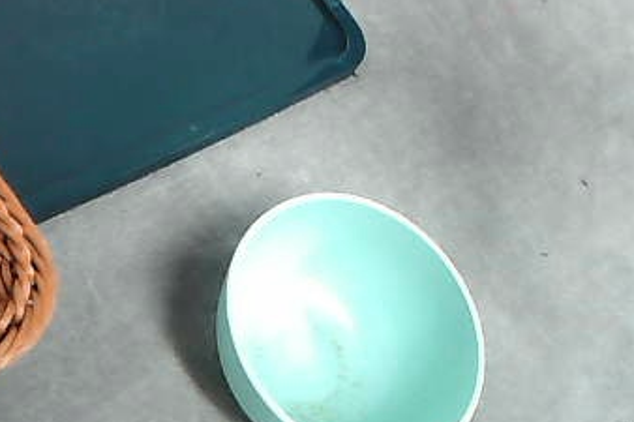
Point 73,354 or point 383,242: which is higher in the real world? Point 383,242
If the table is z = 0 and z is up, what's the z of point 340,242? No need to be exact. 1 inch
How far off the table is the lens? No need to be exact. 13 inches
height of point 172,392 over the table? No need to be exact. 0 inches
